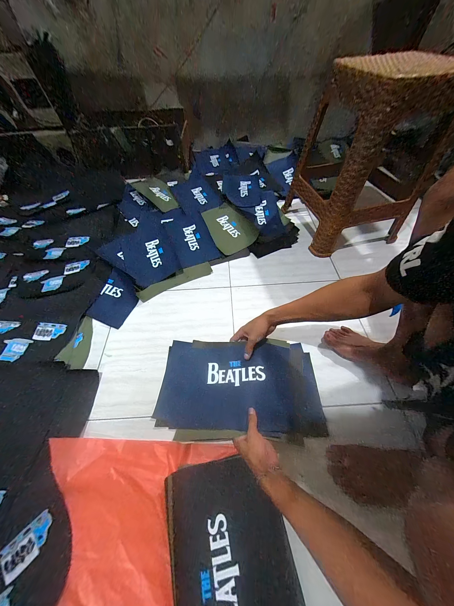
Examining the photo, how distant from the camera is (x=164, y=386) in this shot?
1.802 feet

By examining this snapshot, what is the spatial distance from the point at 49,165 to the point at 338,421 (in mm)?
1896

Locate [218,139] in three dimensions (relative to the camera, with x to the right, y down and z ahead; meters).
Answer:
(-0.051, -0.972, 1.189)

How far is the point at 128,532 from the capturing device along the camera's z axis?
1.285 ft

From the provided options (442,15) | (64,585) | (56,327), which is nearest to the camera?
(64,585)

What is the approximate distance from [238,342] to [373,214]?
2.229 feet

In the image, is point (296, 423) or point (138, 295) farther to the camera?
point (138, 295)

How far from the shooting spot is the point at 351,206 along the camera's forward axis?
69.5 cm

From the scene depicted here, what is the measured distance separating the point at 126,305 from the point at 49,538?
1.819 feet

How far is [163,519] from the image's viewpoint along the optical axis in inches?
15.35

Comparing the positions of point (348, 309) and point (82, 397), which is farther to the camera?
point (82, 397)

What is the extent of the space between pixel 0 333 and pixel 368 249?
135.8 centimetres

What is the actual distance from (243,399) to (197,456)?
0.529 feet

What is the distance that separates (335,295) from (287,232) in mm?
565

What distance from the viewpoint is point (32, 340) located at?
0.633 metres

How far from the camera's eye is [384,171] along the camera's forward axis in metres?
0.615

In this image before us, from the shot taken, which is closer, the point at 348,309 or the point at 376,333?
the point at 348,309

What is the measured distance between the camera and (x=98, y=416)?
510 mm

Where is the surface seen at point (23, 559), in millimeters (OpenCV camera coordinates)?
(-392, 493, 384)

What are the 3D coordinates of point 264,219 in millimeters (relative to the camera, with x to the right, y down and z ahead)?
(178, -395, 947)

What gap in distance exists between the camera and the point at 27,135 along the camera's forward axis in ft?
3.554

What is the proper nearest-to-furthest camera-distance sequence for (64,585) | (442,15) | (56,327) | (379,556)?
1. (379,556)
2. (64,585)
3. (442,15)
4. (56,327)

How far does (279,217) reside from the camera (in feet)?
3.097
